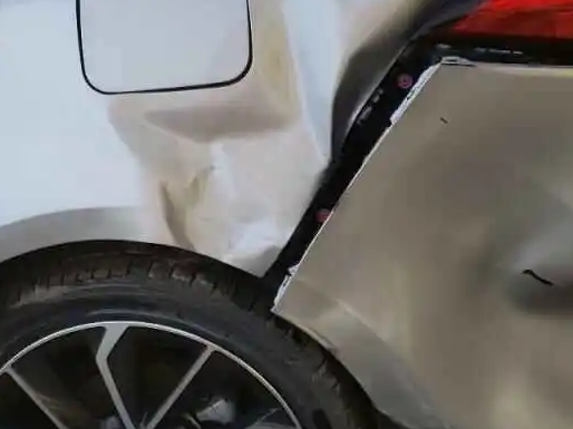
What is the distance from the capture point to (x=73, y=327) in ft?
6.08

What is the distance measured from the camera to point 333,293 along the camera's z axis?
1.76m

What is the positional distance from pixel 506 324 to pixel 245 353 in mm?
393

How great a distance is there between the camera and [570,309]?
182 cm

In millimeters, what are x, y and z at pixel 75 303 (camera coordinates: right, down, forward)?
(-330, 140, 1842)

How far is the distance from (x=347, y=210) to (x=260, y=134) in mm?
167

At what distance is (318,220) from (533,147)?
1.06 feet

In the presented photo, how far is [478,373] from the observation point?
6.00 feet

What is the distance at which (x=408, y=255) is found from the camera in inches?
69.4

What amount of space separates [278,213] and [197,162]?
0.14 metres

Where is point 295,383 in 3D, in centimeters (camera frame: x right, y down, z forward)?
(1, 26, 185)

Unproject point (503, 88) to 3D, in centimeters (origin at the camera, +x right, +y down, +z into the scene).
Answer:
(30, -18, 171)

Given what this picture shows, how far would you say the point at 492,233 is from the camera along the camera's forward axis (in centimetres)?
177

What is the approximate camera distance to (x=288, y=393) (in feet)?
6.10

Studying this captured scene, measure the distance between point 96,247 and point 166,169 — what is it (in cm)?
18

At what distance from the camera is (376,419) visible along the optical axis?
1.93 m

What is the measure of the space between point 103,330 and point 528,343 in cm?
65

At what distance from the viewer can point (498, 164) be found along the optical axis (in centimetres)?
174
